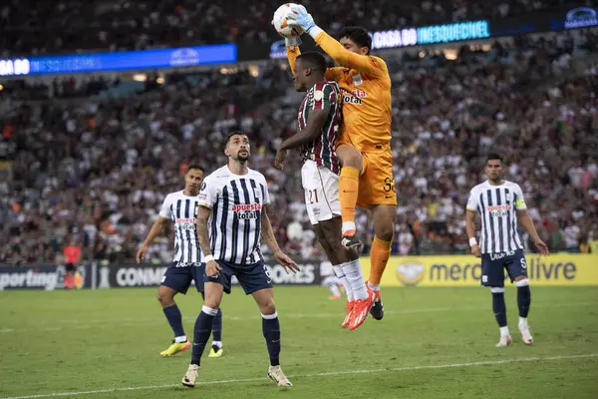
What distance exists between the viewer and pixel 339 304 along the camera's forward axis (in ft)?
73.5

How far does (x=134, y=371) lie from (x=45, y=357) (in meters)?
2.39

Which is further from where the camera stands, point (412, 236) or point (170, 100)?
point (170, 100)

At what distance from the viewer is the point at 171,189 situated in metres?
35.9

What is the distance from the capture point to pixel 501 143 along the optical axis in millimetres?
31984

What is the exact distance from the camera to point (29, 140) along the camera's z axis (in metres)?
41.9

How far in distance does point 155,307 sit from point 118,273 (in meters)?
9.30

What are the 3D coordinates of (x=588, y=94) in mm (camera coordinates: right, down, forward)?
(10692, -3883, 32031)

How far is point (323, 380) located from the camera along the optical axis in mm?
9844

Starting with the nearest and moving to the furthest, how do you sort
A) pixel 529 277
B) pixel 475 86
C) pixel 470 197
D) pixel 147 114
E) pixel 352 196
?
pixel 352 196, pixel 470 197, pixel 529 277, pixel 475 86, pixel 147 114

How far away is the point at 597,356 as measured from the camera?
11.3m

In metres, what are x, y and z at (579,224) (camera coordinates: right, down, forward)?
(8.87, 0.80, 27.42)

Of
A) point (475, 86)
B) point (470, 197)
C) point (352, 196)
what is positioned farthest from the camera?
point (475, 86)

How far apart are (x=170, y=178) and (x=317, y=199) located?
2835 centimetres

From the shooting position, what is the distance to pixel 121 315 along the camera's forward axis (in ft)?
67.1

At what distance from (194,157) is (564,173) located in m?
16.0

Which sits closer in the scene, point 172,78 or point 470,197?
point 470,197

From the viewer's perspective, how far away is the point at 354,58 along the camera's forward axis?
8.46 meters

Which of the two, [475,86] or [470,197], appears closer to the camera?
[470,197]

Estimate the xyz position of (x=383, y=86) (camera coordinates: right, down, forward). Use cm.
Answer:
(87, -117, 895)

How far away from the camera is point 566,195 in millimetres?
28812

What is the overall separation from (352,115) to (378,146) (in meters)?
0.42

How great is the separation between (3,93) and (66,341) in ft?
111
